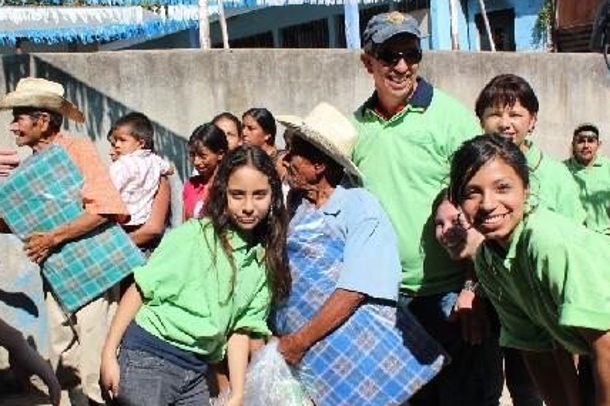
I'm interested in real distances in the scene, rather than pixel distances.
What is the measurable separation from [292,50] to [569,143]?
3.32 m

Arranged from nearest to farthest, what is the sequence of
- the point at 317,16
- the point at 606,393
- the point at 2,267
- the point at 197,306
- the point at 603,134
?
the point at 606,393, the point at 197,306, the point at 2,267, the point at 603,134, the point at 317,16

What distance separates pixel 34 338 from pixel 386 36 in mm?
3155

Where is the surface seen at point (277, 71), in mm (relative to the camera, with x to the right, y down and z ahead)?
(-210, -989, 6491)

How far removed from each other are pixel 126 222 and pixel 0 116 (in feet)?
4.90

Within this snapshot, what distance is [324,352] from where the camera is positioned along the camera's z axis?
3156mm

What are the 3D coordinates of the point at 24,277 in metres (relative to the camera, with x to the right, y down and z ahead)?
(-1.73, 0.46, 5.25)

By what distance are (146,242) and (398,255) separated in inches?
62.3

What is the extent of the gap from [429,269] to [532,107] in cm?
81

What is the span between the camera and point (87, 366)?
13.0 ft

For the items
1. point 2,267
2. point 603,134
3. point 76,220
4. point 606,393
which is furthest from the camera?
point 603,134

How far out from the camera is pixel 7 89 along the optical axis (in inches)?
207

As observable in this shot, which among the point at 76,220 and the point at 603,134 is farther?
the point at 603,134

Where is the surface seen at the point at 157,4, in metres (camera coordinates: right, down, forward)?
(-2.23, -3.00, 12.99)

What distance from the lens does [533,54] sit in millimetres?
8479

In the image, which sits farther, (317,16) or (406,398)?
(317,16)

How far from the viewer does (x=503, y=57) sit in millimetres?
8155

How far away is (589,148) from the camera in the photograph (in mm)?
7160

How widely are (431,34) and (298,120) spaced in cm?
1463

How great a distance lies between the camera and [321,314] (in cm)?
311

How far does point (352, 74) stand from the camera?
6.91m

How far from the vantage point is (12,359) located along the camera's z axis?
2238 mm
